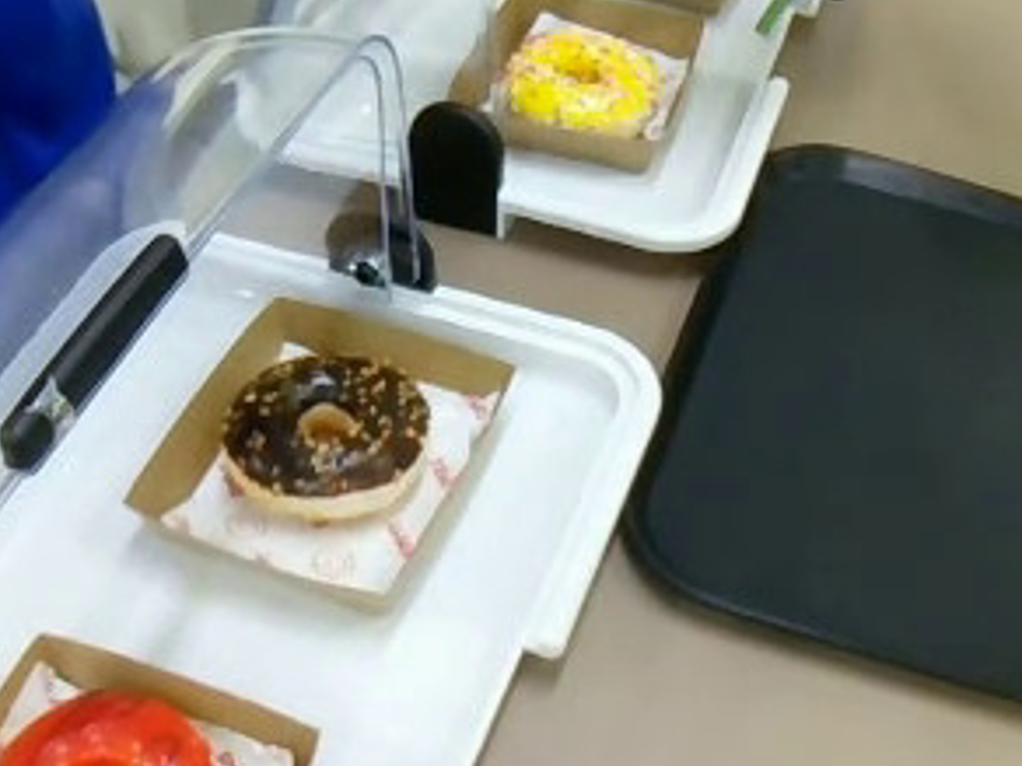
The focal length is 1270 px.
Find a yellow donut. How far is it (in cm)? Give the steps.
Location: (575, 78)
Endpoints: (507, 65), (658, 95)
Apparent span = sqrt((658 - 507)^2 + (95 - 65)^2) = 154 px
True span: about 9.3 cm
Distance = focal length * true span / apparent span = 1270 * 9.3 / 154 = 76.7 cm
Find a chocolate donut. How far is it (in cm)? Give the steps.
Location: (323, 438)
Endpoints: (225, 438), (425, 438)
Apparent span = 425 - 225 = 200 px
True span: about 9.0 cm
Distance = focal length * true span / apparent span = 1270 * 9.0 / 200 = 57.1 cm
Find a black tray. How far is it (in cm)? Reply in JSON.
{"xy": [915, 445], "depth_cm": 60.2}
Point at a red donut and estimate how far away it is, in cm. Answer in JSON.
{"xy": [106, 743], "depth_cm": 46.2}
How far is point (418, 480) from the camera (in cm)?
56.6
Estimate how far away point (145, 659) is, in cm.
52.1
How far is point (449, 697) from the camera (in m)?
0.513
